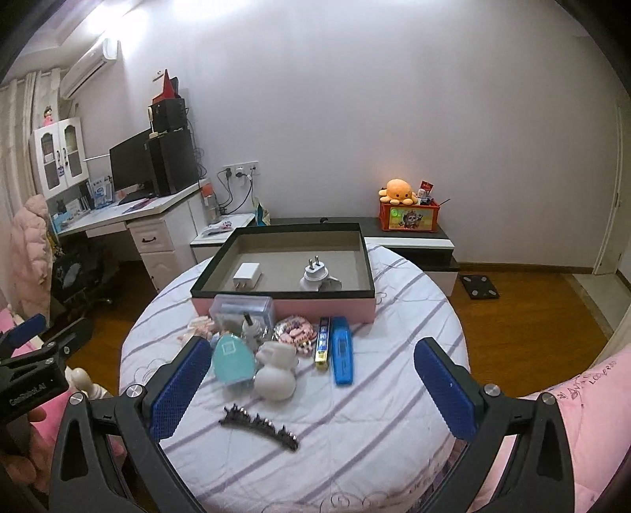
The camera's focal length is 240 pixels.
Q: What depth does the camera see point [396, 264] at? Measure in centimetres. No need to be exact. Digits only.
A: 45
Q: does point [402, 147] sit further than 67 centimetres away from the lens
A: Yes
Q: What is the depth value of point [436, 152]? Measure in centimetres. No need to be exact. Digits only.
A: 118
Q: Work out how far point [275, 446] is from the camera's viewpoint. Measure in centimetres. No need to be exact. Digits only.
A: 20
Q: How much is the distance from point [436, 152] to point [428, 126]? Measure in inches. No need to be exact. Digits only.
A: 7
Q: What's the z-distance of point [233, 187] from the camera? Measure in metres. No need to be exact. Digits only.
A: 1.45
